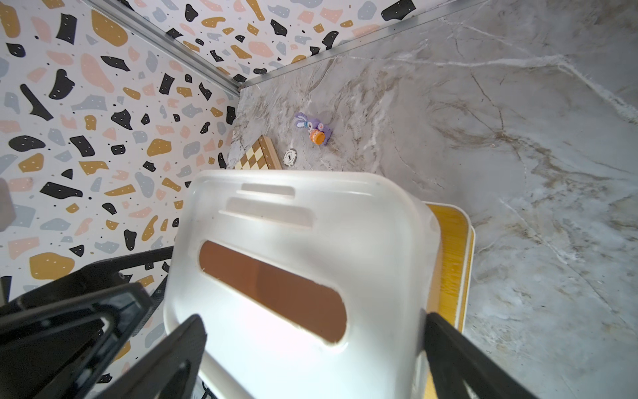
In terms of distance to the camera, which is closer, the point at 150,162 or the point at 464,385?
the point at 464,385

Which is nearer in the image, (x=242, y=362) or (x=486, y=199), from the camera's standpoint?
(x=242, y=362)

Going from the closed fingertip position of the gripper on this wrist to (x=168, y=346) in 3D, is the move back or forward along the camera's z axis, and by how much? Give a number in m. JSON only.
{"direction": "back", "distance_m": 0.021}

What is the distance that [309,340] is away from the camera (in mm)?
98

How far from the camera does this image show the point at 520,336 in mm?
254

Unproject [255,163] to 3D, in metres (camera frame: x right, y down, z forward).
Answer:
(-0.143, -0.081, 0.548)

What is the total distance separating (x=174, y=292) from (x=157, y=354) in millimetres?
106

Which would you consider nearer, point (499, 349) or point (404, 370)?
point (404, 370)

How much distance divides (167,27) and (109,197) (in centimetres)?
41.1

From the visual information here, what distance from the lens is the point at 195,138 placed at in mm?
673

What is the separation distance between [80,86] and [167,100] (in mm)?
166

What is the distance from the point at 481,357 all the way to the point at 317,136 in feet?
1.330

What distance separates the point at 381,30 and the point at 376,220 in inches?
19.12

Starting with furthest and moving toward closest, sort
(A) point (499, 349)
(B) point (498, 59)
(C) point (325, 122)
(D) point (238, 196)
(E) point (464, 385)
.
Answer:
(C) point (325, 122)
(B) point (498, 59)
(A) point (499, 349)
(D) point (238, 196)
(E) point (464, 385)

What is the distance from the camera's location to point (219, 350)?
0.129 m

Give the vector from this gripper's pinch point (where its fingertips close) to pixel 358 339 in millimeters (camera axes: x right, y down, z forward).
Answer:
(16, -1, -10)

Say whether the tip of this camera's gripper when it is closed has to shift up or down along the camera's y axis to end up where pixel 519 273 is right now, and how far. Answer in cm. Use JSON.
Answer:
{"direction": "down", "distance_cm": 3.2}

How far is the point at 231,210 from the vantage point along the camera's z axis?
145 mm

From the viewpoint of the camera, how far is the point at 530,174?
0.892 feet

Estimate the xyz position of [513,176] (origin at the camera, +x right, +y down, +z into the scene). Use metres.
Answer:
(0.252, -0.026, 0.281)

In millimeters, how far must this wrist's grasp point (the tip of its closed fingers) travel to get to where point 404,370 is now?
36

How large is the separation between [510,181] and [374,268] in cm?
30.4

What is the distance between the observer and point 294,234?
0.109 metres

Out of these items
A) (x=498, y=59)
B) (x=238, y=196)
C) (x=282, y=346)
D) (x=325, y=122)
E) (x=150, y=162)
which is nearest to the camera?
(x=282, y=346)

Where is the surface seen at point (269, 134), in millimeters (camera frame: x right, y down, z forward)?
(-117, -156, 584)

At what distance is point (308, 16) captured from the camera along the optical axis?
45.8cm

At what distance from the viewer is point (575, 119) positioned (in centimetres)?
25.7
